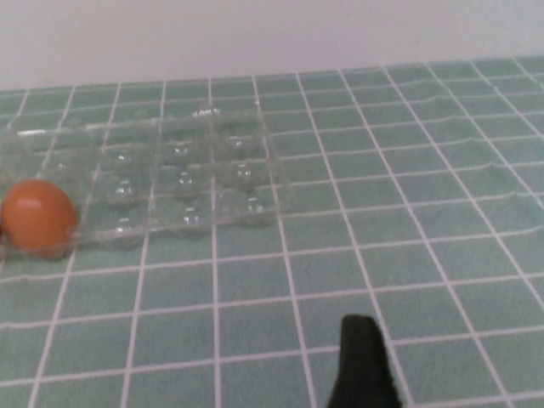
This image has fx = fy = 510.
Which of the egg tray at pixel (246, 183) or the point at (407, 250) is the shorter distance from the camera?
The point at (407, 250) sits closer.
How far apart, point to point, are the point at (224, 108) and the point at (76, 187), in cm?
Close to 16 cm.
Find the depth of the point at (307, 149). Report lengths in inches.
Roughly 17 in.
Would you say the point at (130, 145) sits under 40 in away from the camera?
Yes
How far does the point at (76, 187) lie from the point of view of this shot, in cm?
Close to 39 cm.
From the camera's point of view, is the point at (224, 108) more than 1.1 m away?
No
